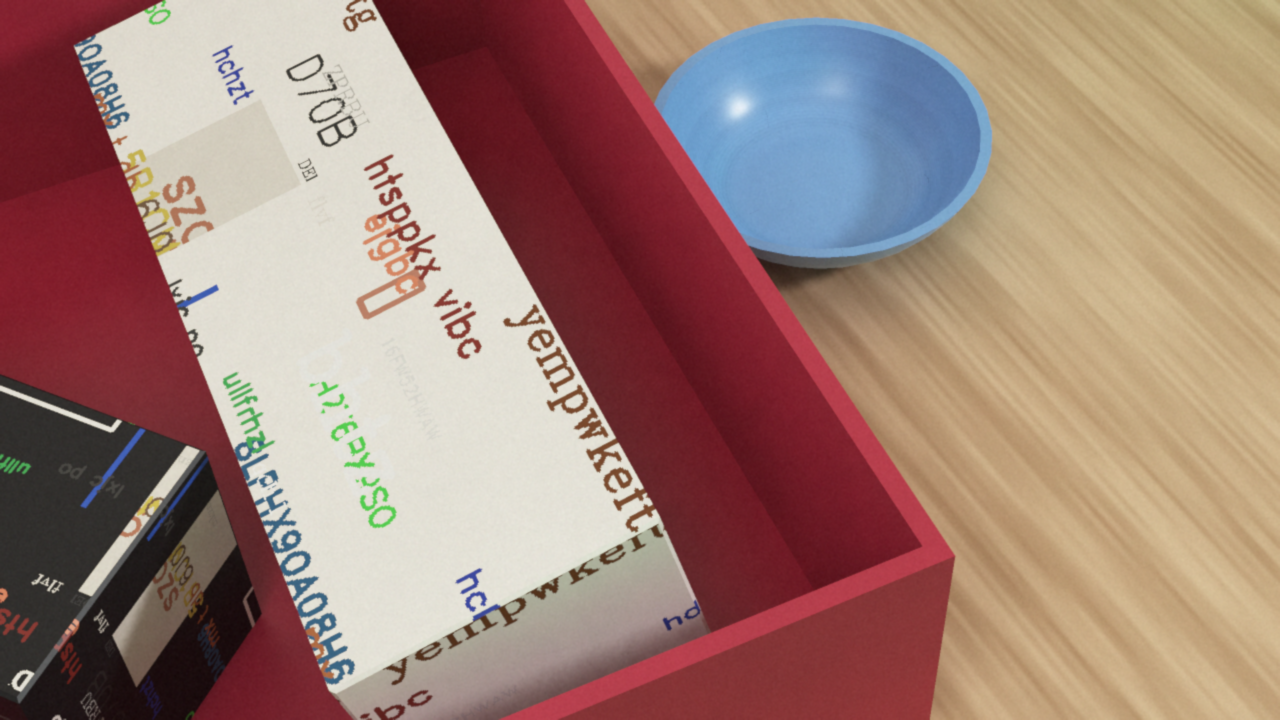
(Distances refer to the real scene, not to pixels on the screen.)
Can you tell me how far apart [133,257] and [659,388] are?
15.1 cm

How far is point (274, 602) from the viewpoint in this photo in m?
0.460

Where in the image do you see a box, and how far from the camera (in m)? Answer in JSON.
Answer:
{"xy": [382, 366], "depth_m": 0.407}

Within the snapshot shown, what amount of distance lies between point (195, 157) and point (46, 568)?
11.0cm

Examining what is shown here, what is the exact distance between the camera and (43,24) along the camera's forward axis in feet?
1.677

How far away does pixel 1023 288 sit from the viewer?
1.696 feet

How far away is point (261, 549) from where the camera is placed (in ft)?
1.539

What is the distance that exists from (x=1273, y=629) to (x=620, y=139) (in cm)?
19.1

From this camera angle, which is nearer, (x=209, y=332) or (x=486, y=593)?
(x=486, y=593)

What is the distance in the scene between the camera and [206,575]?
425 millimetres

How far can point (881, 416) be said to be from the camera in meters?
0.492

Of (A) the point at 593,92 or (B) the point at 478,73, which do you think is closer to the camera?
(A) the point at 593,92

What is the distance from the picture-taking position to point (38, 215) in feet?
1.782

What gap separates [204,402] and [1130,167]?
0.259 metres

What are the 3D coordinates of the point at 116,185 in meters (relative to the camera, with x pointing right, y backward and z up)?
(-0.147, -0.549, 0.049)

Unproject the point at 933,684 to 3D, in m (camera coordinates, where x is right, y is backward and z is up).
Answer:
(0.062, -0.412, -0.068)

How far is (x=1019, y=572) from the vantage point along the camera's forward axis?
0.461 meters
